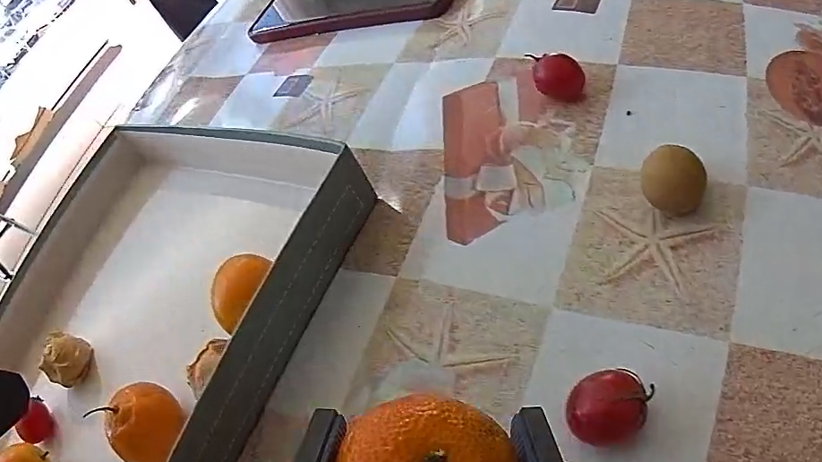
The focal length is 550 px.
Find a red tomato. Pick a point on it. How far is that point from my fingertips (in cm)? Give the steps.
Where the fingertips would meet: at (433, 434), depth: about 12.9 cm
Red tomato: at (609, 406), depth: about 14.8 cm
Ahead = object depth - fingertip depth = 14.8 - 12.9 = 1.9 cm
Right of the fingertips: about 5.0 cm
Down from the fingertips: about -0.1 cm
Straight-line distance = sqrt(ahead^2 + right^2 + down^2) = sqrt(1.9^2 + 5.0^2 + (-0.1)^2) = 5.3 cm
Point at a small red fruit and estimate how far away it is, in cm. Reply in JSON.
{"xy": [558, 75], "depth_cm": 22.6}
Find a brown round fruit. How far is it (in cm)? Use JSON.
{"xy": [674, 178], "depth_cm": 17.6}
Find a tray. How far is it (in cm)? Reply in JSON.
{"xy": [280, 297], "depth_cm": 20.4}
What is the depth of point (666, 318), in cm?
17.4
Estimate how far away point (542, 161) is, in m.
0.22
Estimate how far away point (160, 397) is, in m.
0.20
